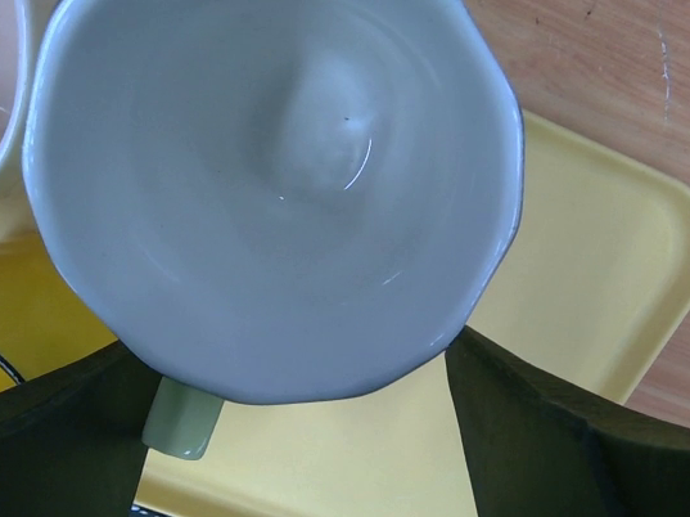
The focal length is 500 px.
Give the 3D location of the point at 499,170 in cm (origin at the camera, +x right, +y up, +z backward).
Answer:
(2.5, 1.4, -8.3)

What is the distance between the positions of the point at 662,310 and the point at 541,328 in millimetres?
48

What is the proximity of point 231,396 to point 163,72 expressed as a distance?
0.065m

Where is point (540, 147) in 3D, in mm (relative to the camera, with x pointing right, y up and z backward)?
(73, 42, -190)

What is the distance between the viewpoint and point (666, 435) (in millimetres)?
70

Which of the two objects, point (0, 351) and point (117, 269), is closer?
point (117, 269)

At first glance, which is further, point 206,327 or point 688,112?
point 688,112

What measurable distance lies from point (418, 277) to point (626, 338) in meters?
0.158

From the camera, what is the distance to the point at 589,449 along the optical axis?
7.1cm

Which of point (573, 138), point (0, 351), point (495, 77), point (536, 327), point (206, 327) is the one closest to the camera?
point (495, 77)

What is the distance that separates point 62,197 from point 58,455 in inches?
1.81

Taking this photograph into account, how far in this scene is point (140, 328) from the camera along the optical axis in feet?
0.297

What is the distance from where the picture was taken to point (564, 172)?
0.635ft

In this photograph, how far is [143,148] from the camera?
10.2cm

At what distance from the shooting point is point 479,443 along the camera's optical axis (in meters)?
0.119

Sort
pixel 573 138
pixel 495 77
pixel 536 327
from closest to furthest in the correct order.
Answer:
1. pixel 495 77
2. pixel 573 138
3. pixel 536 327

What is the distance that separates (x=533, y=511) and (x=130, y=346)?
0.258 ft

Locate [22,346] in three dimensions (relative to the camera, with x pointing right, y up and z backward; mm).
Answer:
(-87, -24, -131)

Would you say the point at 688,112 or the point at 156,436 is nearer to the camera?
the point at 156,436

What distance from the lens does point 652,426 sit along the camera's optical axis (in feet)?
0.254

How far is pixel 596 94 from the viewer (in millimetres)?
188

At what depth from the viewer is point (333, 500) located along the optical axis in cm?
23.7

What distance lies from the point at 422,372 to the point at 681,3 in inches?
6.58
